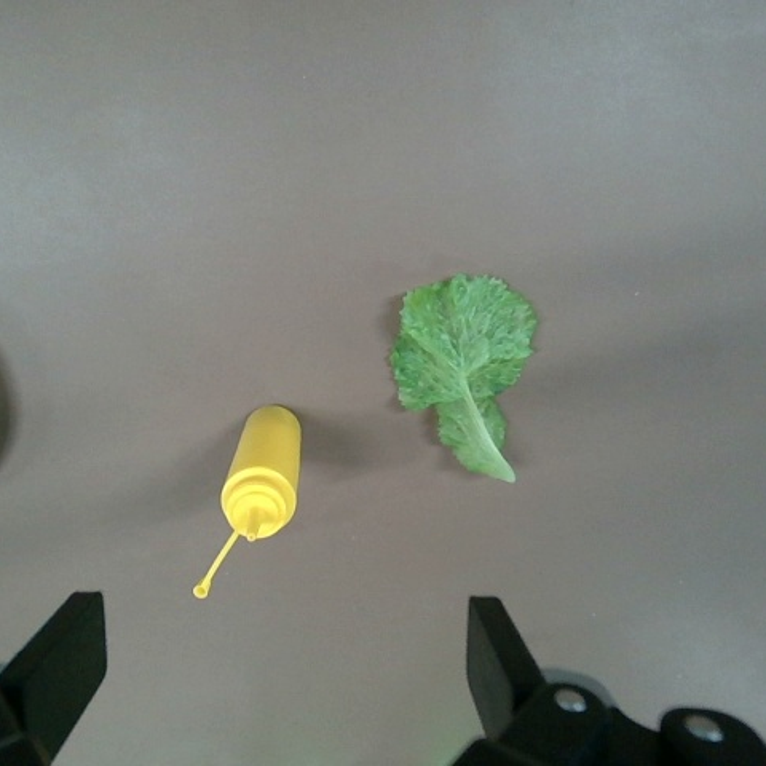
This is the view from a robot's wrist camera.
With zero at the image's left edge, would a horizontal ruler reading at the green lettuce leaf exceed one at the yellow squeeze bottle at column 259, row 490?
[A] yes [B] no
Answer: [A] yes
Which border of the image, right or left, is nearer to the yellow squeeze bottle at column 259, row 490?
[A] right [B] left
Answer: [B] left
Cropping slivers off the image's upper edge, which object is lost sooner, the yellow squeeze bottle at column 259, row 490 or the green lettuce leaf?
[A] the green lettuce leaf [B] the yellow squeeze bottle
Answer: [A] the green lettuce leaf
